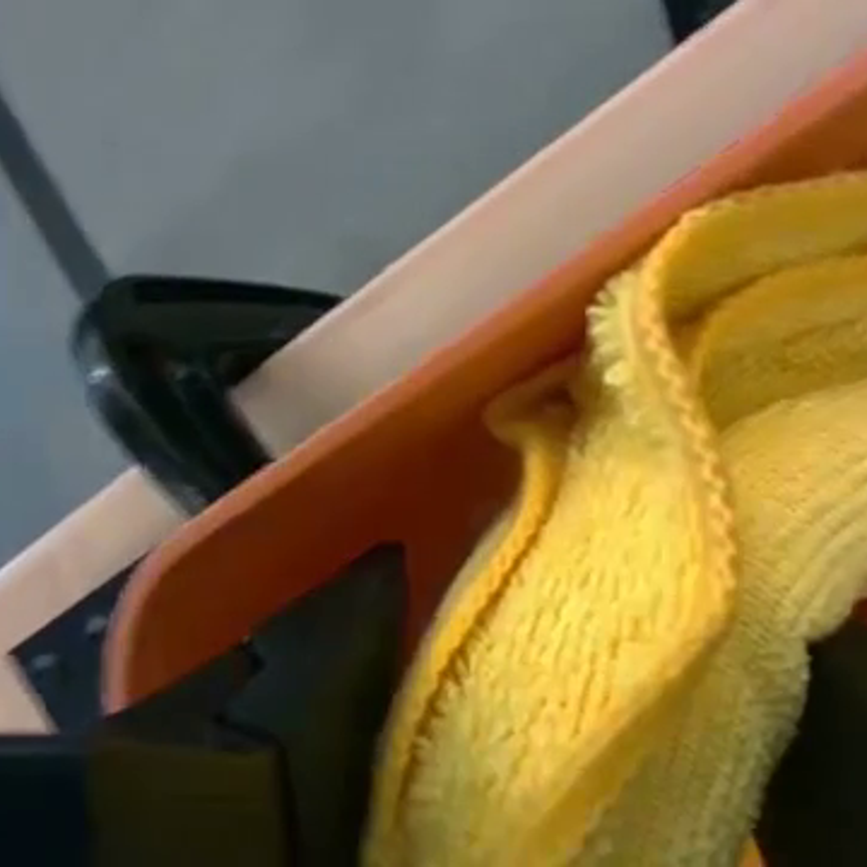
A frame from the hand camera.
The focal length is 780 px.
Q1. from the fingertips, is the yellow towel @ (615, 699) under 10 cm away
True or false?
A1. true

